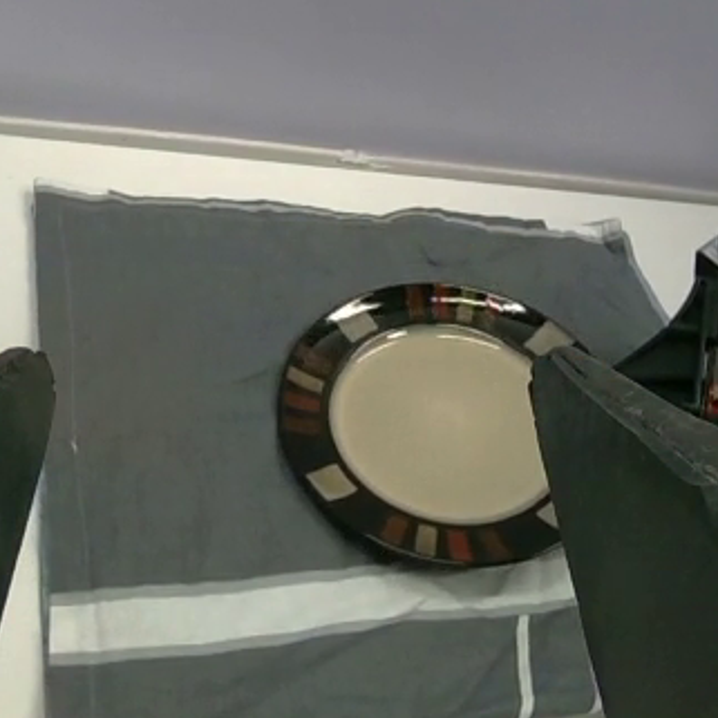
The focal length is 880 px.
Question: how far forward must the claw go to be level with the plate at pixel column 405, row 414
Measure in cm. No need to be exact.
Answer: 21 centimeters ahead.

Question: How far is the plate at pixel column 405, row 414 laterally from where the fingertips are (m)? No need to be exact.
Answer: My estimate is 0.06 meters right.

